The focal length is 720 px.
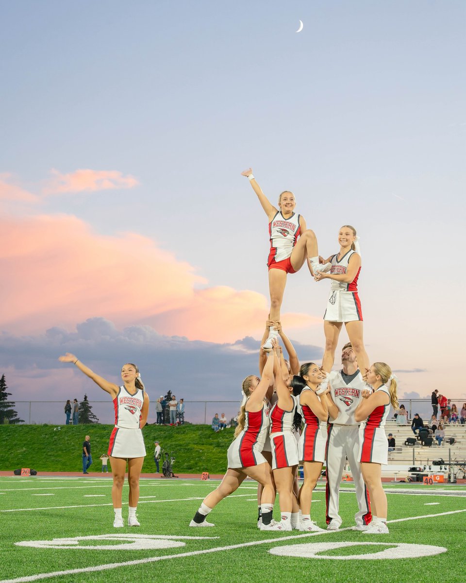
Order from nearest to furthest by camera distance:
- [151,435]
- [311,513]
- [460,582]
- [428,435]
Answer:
[460,582], [311,513], [428,435], [151,435]

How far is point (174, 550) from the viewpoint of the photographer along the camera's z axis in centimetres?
666

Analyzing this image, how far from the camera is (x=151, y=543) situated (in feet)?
23.4

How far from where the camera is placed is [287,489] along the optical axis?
27.7 feet

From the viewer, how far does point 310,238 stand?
9453 millimetres

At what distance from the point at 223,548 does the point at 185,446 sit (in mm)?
31608

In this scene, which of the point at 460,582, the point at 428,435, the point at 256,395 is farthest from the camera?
the point at 428,435

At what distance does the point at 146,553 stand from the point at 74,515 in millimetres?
4957

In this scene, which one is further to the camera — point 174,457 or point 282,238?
point 174,457

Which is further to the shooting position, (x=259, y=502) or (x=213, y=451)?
(x=213, y=451)

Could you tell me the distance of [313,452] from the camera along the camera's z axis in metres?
8.47

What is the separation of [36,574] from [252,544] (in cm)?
247

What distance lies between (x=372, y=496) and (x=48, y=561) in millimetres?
3838

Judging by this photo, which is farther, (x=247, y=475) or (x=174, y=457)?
(x=174, y=457)

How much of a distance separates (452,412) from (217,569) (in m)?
33.8

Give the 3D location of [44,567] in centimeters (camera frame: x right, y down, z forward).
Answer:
(-147, 215, 564)

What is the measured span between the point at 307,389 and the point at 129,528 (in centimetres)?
273

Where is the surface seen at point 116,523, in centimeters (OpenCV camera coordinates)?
(-142, 282, 875)

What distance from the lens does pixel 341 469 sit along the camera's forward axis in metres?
8.73

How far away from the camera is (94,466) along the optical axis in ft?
120

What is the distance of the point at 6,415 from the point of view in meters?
45.2

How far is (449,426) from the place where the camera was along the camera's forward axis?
3606 centimetres

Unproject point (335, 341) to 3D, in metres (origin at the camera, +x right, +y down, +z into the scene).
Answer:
(1.39, 0.68, 9.79)
